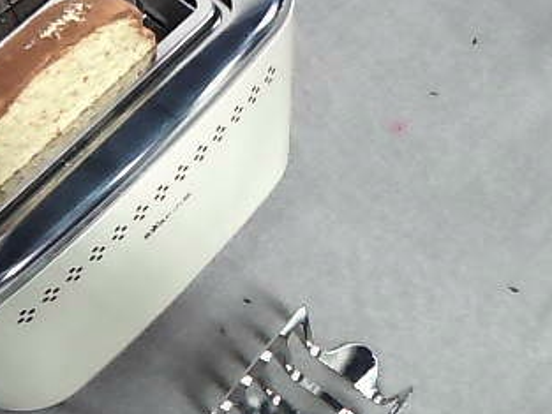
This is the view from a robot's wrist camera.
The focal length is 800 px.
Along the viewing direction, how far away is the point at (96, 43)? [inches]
About 12.1 in.
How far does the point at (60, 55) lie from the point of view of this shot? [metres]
0.295 m from the camera.
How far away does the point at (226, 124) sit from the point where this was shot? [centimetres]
About 38.1 cm.
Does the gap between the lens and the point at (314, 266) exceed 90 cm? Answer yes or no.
No.
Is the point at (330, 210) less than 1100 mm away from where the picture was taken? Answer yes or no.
Yes.
